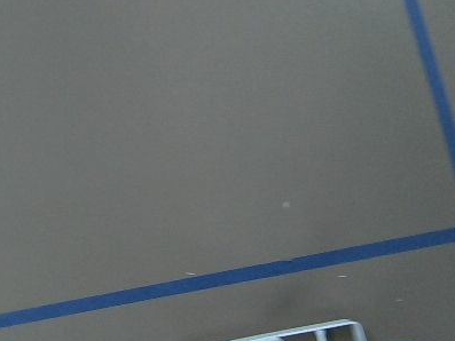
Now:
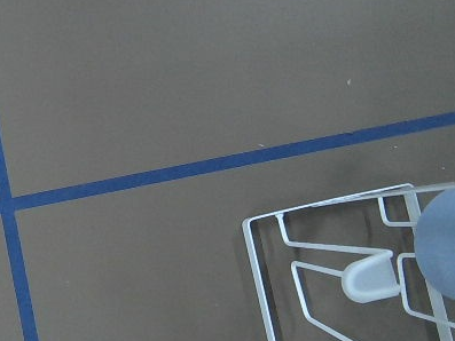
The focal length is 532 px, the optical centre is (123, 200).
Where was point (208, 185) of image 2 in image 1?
[135, 316]
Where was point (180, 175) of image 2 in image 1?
[107, 305]
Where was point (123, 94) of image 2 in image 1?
[50, 221]
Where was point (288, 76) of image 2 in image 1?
[222, 200]
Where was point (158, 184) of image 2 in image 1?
[84, 315]
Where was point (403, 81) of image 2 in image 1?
[351, 204]
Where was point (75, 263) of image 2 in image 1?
out of view
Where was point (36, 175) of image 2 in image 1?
out of view
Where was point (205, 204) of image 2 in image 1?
[132, 336]
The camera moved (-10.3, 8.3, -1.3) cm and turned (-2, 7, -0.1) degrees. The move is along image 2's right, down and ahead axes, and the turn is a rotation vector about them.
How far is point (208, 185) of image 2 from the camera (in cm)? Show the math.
Same point in image 1: (135, 316)
Lens distortion: small
With the camera's turn undone = (135, 316) rotated by (2, -7, 0.1) degrees = (70, 297)
Shift in x = 70 - 208 = -138 px
Pixels from centre = 70 - 123 = -53 px
Depth = (focal length * move right - pixels from centre * move ahead) / shift = (532 * (-10.3) - (-53) * (-1.3)) / (-138) = (-5479.6 - 68.9) / (-138) = -5548.5 / (-138) = 40.2 cm
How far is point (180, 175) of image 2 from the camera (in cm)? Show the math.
Same point in image 1: (107, 305)
Lens distortion: small
With the camera's turn undone = (107, 305) rotated by (2, -7, 0.1) degrees = (42, 287)
Shift in x = 42 - 180 = -138 px
Pixels from centre = 42 - 123 = -81 px
Depth = (focal length * move right - pixels from centre * move ahead) / shift = (532 * (-10.3) - (-81) * (-1.3)) / (-138) = (-5479.6 - 105.3) / (-138) = -5584.9 / (-138) = 40.5 cm
